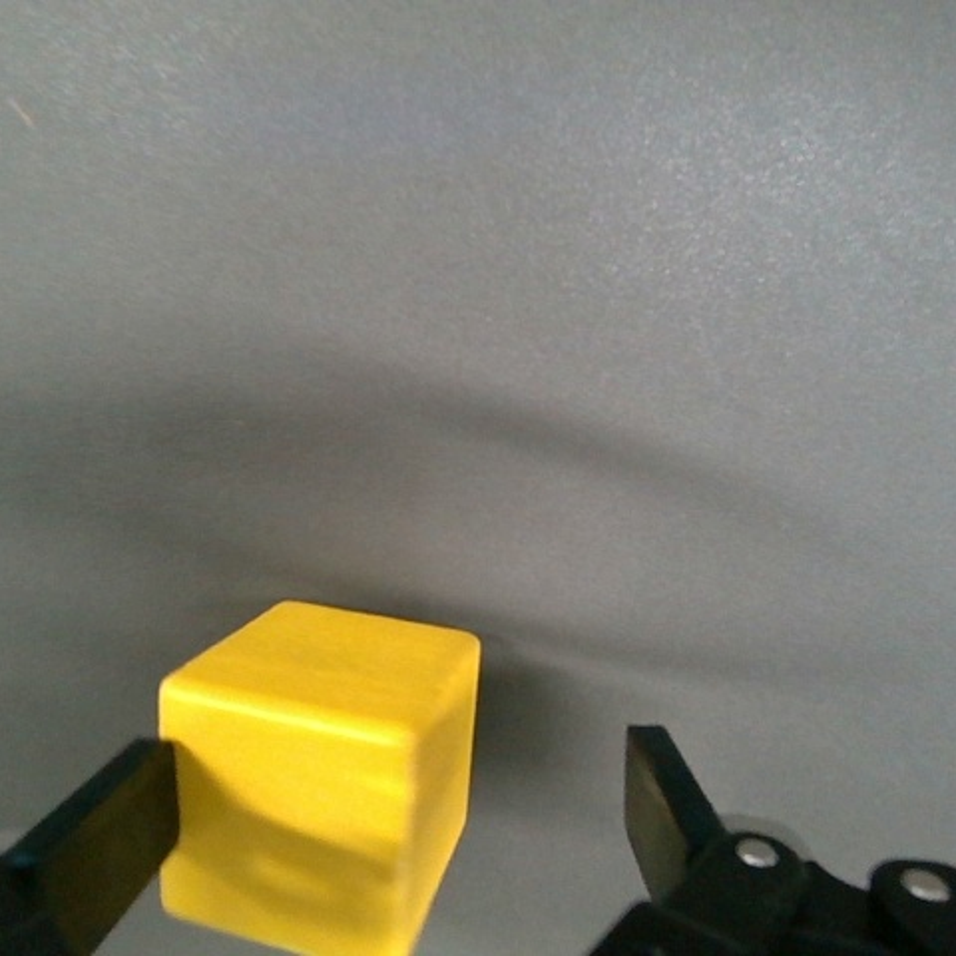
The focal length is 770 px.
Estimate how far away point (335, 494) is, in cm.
17.6
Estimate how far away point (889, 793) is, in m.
0.18
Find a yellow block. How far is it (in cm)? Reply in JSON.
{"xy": [321, 727], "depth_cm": 13.0}
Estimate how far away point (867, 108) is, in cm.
15.7
